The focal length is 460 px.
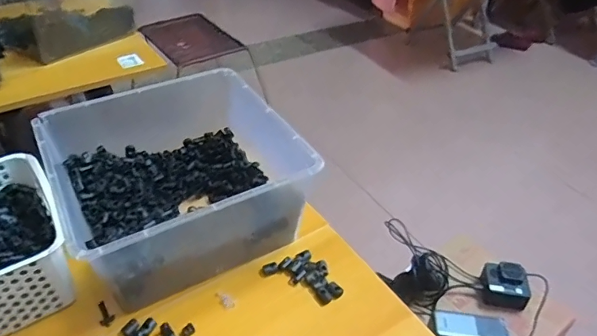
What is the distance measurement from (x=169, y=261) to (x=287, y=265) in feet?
0.496

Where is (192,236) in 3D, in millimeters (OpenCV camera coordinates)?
(-133, 85, 578)

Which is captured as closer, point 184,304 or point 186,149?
point 184,304

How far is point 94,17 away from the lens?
1.087m

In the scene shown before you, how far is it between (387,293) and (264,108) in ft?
0.993

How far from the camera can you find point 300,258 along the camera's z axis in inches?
24.48

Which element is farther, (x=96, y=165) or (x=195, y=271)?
(x=96, y=165)

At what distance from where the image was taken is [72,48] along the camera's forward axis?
3.605 feet

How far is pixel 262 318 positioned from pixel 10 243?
0.312 meters

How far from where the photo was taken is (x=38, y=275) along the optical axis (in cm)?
50.8

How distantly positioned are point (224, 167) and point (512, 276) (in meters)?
0.579

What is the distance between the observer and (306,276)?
0.598m

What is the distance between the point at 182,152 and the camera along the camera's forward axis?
0.753 meters

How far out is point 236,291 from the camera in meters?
0.588

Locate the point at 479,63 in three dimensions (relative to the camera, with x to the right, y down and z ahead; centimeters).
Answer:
(85.0, -48.9, 216.2)

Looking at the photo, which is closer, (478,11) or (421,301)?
(421,301)

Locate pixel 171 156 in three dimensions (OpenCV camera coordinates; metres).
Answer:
(-0.204, -0.018, 0.744)

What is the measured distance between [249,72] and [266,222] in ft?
3.632

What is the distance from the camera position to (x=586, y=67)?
2.096 meters

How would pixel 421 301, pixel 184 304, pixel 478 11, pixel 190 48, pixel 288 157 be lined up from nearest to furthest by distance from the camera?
pixel 184 304
pixel 288 157
pixel 421 301
pixel 190 48
pixel 478 11

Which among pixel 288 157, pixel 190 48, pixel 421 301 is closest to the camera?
pixel 288 157

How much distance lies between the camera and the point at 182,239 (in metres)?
0.573

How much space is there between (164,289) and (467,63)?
1.922 m
